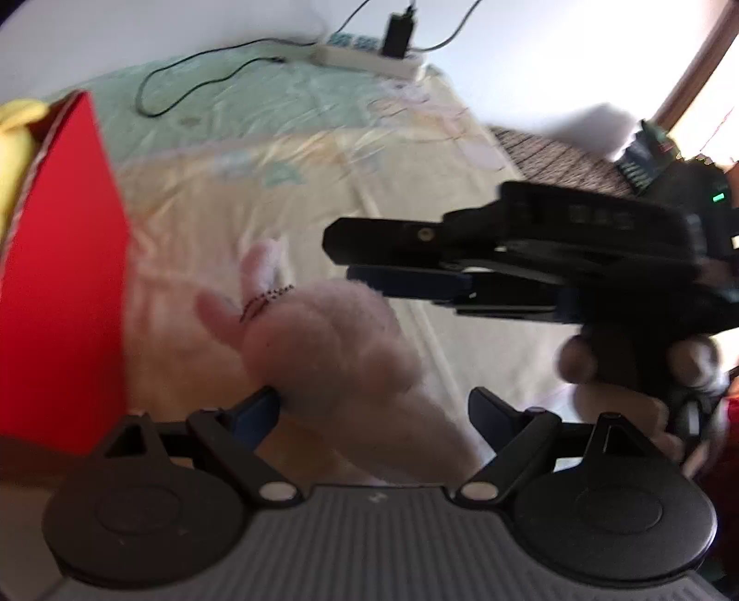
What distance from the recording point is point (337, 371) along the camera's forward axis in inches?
4.97

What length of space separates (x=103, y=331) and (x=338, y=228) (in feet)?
0.504

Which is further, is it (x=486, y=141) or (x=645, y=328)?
(x=486, y=141)

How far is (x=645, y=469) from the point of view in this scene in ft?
0.181

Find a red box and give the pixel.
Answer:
(60, 286)

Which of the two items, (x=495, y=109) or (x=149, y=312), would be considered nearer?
(x=149, y=312)

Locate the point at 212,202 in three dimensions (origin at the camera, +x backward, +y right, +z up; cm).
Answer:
(-25.1, -13.9, 8.6)

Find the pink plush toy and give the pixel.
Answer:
[333,352]

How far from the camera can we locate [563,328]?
0.272m

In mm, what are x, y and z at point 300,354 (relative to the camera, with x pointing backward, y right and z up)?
(-124, -29, -17)

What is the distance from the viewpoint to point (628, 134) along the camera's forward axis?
0.827m

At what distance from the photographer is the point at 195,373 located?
0.614 feet

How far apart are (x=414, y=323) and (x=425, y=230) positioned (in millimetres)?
132

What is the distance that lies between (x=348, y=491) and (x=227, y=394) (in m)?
0.153

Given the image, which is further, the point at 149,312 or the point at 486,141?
the point at 486,141

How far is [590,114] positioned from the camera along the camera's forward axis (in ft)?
2.419

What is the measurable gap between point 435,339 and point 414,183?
0.527 ft

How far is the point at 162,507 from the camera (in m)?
0.047

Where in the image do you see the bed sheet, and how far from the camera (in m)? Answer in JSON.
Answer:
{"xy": [287, 166], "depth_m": 0.289}

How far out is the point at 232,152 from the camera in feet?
0.932
